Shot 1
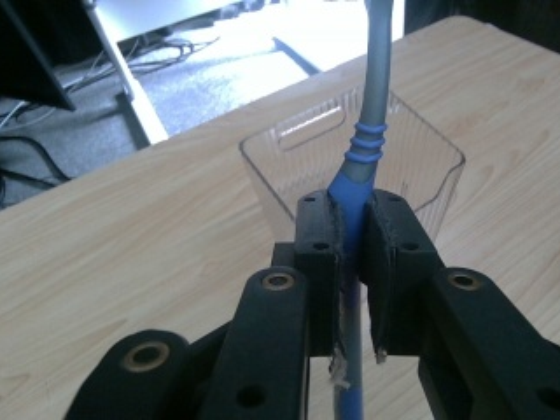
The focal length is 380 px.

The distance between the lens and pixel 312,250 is 8 centimeters.
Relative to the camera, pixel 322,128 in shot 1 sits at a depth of 26 centimeters.
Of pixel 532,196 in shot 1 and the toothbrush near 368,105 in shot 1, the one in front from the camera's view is the toothbrush near 368,105 in shot 1.
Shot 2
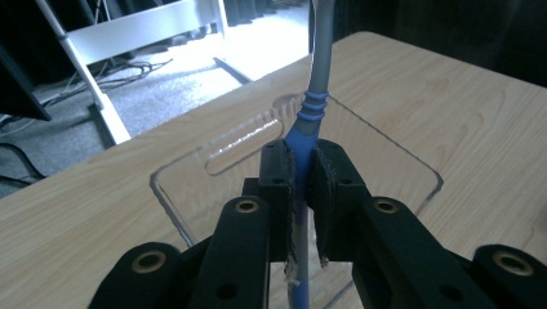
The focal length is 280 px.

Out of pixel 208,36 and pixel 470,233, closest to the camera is pixel 470,233.
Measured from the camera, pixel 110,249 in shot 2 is 23 centimeters away.
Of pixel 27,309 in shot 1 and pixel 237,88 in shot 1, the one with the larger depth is pixel 237,88 in shot 1.
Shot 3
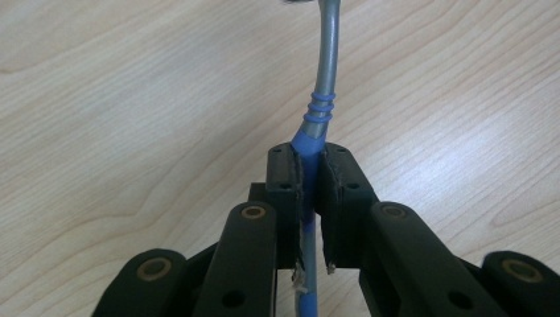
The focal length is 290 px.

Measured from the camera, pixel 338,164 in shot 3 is 9 centimeters away.
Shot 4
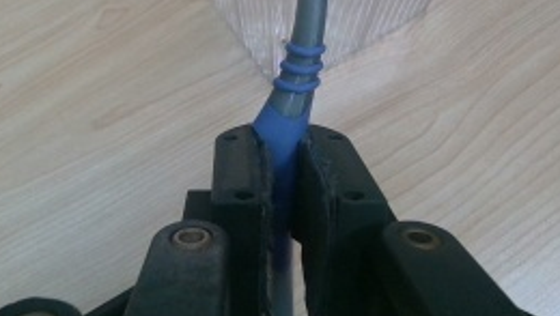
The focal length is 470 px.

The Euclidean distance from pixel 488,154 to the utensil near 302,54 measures 18 centimeters.
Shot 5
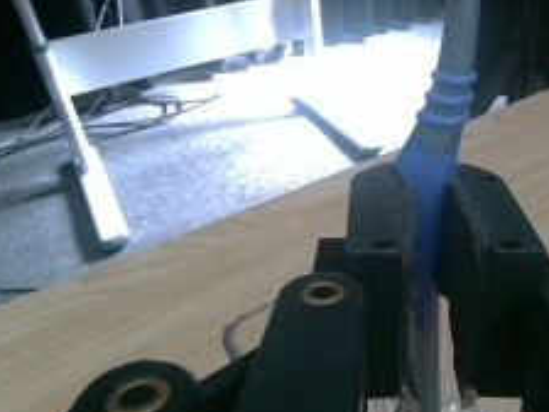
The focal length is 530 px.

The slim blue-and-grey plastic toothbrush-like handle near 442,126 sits 9 centimeters from the camera.
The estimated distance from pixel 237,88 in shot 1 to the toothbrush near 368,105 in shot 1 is 157 centimeters.
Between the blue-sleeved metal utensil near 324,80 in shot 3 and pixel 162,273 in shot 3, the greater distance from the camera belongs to the blue-sleeved metal utensil near 324,80 in shot 3.
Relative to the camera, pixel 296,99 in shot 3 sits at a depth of 16 centimeters.
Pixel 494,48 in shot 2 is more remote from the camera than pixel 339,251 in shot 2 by 97 centimeters.
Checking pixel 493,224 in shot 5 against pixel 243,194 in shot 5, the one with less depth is pixel 493,224 in shot 5.
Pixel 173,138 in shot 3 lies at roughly 16 centimeters from the camera.
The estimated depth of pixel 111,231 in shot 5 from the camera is 134 centimeters.
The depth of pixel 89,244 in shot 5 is 139 centimeters.
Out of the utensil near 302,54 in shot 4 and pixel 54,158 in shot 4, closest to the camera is the utensil near 302,54 in shot 4.
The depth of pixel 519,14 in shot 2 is 96 centimeters.
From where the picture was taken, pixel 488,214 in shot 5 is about 8 centimeters away.
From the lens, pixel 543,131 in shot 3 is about 16 centimeters away.
